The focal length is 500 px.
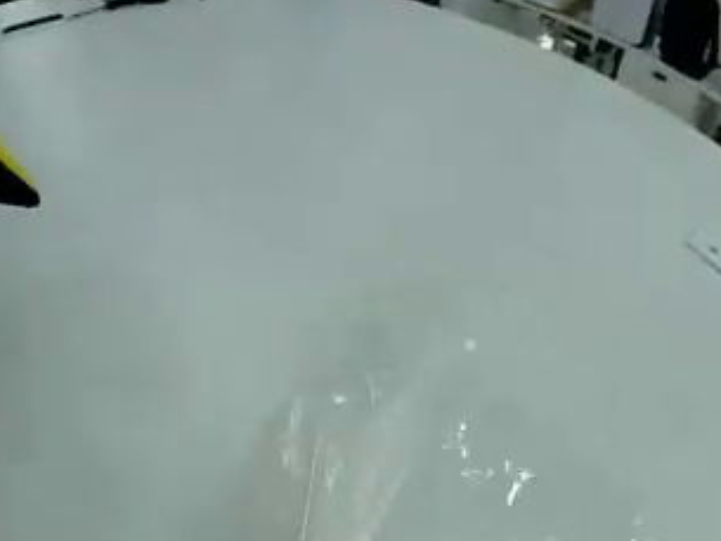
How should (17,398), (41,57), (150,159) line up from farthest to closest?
(41,57) → (150,159) → (17,398)

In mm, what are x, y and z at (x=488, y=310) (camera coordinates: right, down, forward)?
(68, 20, 257)

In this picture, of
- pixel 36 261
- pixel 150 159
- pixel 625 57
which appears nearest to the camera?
pixel 36 261

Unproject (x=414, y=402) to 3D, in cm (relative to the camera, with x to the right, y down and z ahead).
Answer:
(2.4, 5.5, 20.3)

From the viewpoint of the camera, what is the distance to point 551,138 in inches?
19.66

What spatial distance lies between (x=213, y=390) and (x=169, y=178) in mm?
175

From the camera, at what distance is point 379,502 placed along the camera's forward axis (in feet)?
0.541

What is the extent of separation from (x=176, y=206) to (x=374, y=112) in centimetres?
23.5

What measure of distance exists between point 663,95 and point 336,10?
169.3cm

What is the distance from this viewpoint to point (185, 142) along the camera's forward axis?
347 mm

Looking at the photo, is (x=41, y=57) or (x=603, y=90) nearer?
(x=41, y=57)

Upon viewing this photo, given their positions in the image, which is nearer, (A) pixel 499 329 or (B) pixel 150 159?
(A) pixel 499 329

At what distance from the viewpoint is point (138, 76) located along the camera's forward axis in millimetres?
459

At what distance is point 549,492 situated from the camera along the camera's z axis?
0.178m

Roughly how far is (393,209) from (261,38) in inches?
17.20

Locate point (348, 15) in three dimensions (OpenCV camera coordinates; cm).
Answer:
(-0.8, -48.1, 84.9)

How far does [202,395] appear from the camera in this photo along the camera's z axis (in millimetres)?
186

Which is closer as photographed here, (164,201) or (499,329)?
(499,329)

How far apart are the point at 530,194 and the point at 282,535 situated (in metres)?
0.315

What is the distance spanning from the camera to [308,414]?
7.43 inches

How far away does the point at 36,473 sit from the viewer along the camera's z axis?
142 millimetres

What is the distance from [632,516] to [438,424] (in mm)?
100

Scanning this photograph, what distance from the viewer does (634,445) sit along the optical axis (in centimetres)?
20.4
